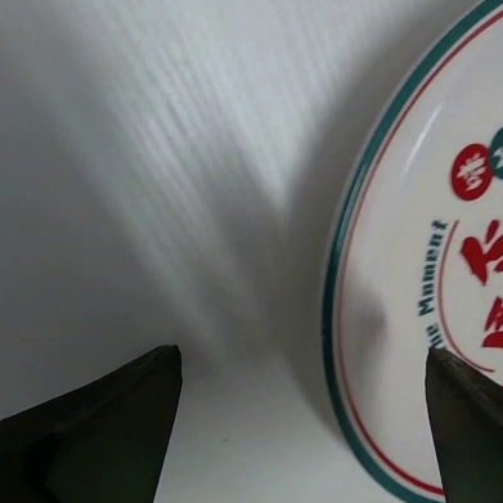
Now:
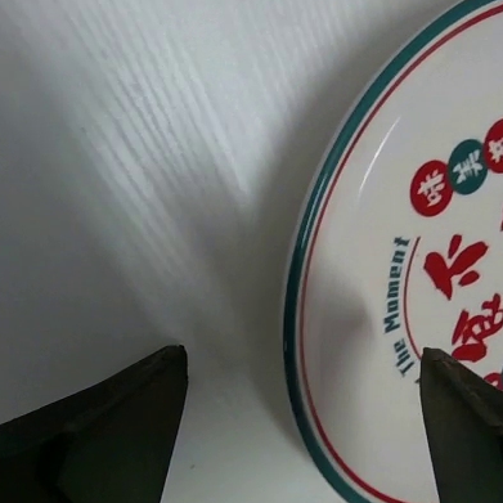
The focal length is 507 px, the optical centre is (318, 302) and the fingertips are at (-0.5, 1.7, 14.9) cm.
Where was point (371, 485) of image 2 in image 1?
[404, 470]
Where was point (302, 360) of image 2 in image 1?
[339, 343]
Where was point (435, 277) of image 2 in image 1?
[471, 262]
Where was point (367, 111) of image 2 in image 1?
[414, 89]
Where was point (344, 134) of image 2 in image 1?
[390, 112]
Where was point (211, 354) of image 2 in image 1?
[238, 339]
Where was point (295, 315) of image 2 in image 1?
[334, 296]
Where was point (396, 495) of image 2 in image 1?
[428, 481]
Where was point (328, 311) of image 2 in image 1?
[365, 294]
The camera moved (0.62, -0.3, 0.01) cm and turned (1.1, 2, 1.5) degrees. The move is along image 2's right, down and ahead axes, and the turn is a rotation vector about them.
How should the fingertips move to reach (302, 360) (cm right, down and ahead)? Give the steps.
Match in image 1: (339, 343)
Lens distortion: small
Corrected for the turn = (339, 343) rotated by (-1.1, -2, -1.5) degrees = (323, 352)
Parallax in x = 323 − 302 = 21 px
Pixels from centre = 323 − 318 = 5 px
Depth = (focal length × move right − pixels from centre × move ahead) ÷ parallax = (507 × 0.62 − 5 × 0.01) ÷ 21 = (314.34 − 0.05) ÷ 21 = 314.29 ÷ 21 = 15.0 cm
Right of the camera = (x − centre x) × depth ÷ focal length = (302 − 318) × 15.0 ÷ 507 = -0.5 cm
Down from the camera = (y − centre y) × depth ÷ focal length = (360 − 302) × 15.0 ÷ 507 = 1.7 cm
Offset = (right, down, depth) − fingertips = (-0.5, 1.7, 15.0) − (-0.5, 1.7, 14.9) = (0.0, 0.0, 0.1) cm
Would closing now pinch that exact spot? yes
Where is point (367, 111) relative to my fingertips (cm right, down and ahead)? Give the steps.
Match in image 1: (414, 89)
Lens distortion: small
Corrected for the turn = (414, 89) rotated by (-1.1, -2, -1.5) degrees = (390, 99)
Parallax in x = 390 − 367 = 23 px
Pixels from centre = 390 − 318 = 72 px
Depth = (focal length × move right − pixels from centre × move ahead) ÷ parallax = (507 × 0.62 − 72 × 0.01) ÷ 23 = (314.34 − 0.72) ÷ 23 = 313.62 ÷ 23 = 13.6 cm
Right of the camera = (x − centre x) × depth ÷ focal length = (367 − 318) × 13.6 ÷ 507 = 1.3 cm
Down from the camera = (y − centre y) × depth ÷ focal length = (111 − 302) × 13.6 ÷ 507 = -5.1 cm
Offset = (right, down, depth) − fingertips = (1.3, -5.1, 13.6) − (-0.5, 1.7, 14.9) = (1.8, -6.8, -1.3) cm
Would closing now pinch that exact spot? no
